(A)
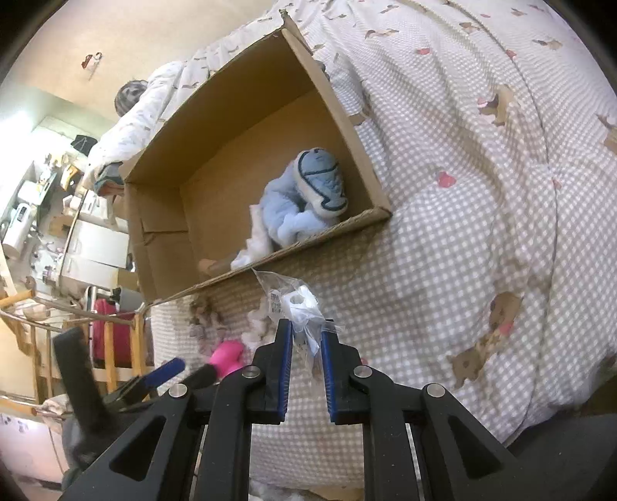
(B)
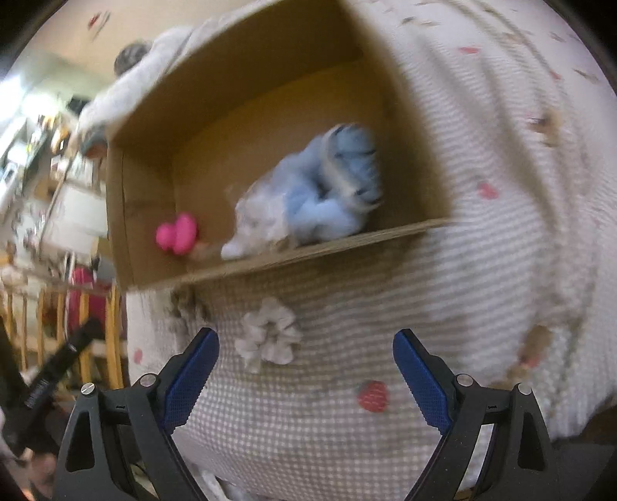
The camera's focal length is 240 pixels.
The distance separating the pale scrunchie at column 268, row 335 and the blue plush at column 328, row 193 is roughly 112 mm.
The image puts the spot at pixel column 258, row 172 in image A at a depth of 266 mm.
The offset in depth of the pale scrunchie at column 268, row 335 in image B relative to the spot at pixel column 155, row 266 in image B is -70 mm.
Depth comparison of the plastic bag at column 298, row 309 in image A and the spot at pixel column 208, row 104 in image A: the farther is the spot at pixel column 208, row 104 in image A.
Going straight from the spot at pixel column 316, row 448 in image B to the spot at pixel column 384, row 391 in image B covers 73 mm.
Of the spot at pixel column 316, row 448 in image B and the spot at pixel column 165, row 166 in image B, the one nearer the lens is the spot at pixel column 316, row 448 in image B.
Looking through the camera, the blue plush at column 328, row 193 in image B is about 166 mm away.
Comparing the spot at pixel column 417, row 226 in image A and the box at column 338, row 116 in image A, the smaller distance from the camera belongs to the box at column 338, row 116 in image A.
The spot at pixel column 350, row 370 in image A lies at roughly 79 mm from the camera.
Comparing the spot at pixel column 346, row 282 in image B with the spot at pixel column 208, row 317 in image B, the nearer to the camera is the spot at pixel column 346, row 282 in image B.
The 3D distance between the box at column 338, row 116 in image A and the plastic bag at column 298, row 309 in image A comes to 118 mm.
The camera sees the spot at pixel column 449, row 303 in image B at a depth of 126 mm.
